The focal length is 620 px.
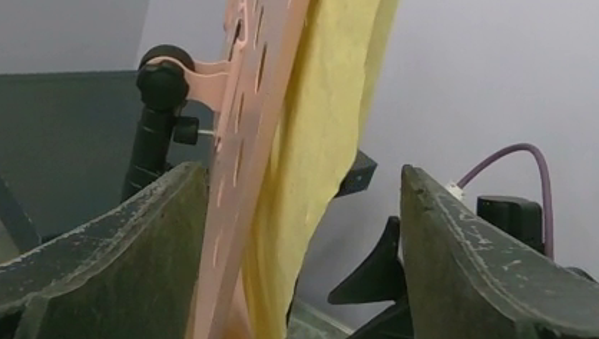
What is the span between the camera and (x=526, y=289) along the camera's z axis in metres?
0.077

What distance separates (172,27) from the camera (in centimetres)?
102.5

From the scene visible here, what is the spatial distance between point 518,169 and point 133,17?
65.7cm

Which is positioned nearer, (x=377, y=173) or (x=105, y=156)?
(x=105, y=156)

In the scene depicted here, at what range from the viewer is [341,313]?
1.036 m

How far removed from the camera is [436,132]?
91.0cm

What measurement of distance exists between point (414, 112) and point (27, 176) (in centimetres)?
54.3

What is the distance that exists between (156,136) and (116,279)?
29.7cm

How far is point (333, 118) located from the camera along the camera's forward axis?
0.157 meters

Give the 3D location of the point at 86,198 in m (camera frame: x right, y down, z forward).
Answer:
(-0.196, 0.025, 0.585)

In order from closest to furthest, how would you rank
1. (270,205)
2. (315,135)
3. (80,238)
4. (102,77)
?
(80,238) < (315,135) < (270,205) < (102,77)

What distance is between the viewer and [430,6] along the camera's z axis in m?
0.858

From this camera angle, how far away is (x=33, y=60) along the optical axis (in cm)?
87.1

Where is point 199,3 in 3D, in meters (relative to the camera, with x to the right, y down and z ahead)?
(-0.161, -0.271, 0.990)

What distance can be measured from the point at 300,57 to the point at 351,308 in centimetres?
91.3

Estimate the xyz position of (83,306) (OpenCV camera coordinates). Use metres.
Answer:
(-0.026, 0.016, 0.078)

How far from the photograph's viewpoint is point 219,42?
0.997 meters

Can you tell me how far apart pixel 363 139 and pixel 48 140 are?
47.5 centimetres

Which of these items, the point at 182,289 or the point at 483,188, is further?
the point at 483,188

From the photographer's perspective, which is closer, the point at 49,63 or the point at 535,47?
the point at 535,47

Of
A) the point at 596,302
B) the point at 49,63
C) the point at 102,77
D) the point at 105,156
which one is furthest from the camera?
the point at 49,63

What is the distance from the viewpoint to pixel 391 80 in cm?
91.2

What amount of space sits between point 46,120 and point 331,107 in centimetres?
59.1
